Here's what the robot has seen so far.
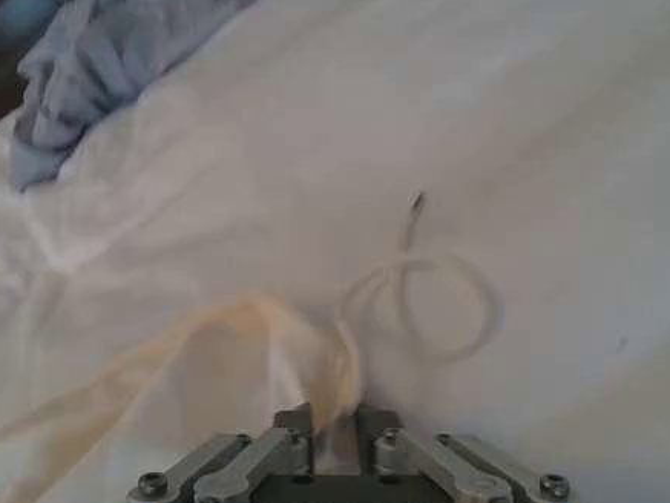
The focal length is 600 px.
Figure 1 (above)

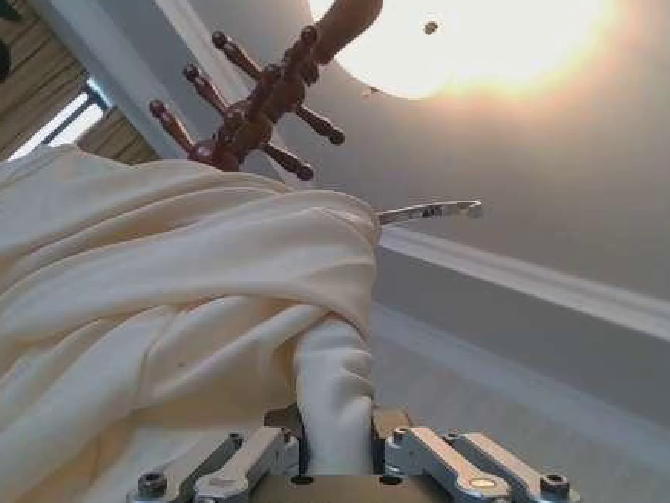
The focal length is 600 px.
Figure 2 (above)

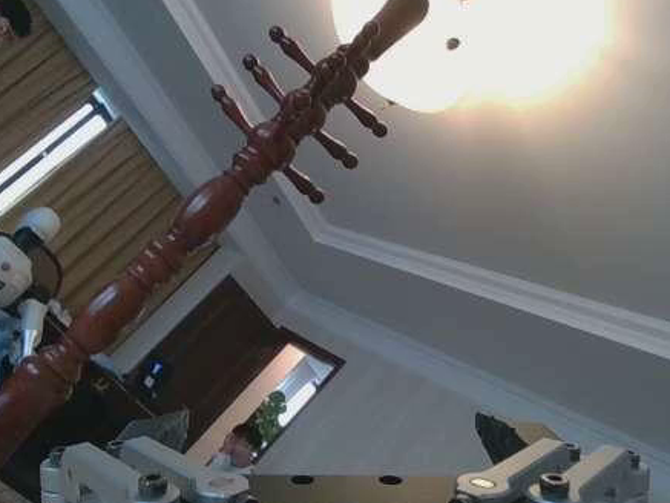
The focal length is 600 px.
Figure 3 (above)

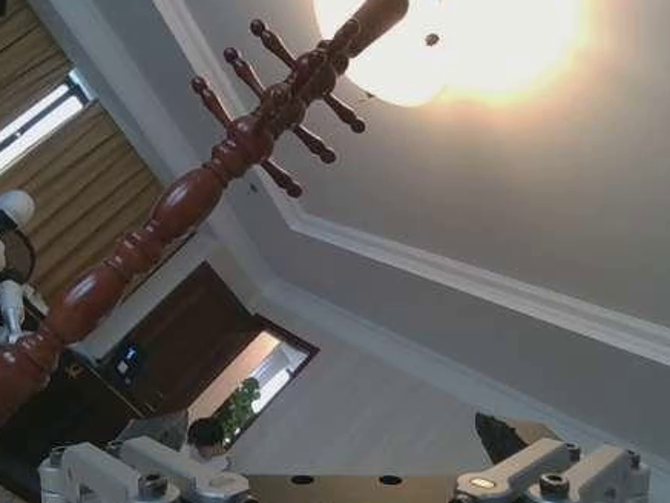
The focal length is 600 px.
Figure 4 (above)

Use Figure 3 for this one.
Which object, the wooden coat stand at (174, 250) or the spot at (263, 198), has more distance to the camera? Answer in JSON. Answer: {"value": "spot at (263, 198)"}
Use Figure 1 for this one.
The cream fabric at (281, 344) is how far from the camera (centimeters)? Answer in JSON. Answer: {"value_cm": 25.3}
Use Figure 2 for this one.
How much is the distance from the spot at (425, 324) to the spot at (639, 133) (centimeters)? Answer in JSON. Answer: {"value_cm": 255.0}
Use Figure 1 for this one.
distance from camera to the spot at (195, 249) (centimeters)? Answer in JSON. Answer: {"value_cm": 39.8}
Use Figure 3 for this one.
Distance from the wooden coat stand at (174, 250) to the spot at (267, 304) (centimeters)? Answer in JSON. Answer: {"value_cm": 446.9}
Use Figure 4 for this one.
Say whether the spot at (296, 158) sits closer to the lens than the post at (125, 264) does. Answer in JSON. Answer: {"value": false}
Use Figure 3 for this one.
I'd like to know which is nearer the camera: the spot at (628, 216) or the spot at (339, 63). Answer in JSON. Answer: {"value": "spot at (339, 63)"}
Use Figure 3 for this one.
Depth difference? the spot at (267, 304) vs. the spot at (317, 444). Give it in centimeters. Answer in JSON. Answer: {"value_cm": 106.5}
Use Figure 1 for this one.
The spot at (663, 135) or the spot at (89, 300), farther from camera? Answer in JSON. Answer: {"value": "spot at (89, 300)"}
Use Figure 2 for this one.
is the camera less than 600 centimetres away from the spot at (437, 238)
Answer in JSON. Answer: {"value": true}
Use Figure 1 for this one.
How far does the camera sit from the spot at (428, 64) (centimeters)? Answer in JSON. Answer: {"value_cm": 37.4}
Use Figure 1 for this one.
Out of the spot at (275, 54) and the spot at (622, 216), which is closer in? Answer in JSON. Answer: {"value": "spot at (622, 216)"}
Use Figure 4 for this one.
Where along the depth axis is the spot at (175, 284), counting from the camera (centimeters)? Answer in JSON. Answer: {"value_cm": 497.7}
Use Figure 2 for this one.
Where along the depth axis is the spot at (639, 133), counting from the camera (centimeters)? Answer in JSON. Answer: {"value_cm": 204.0}
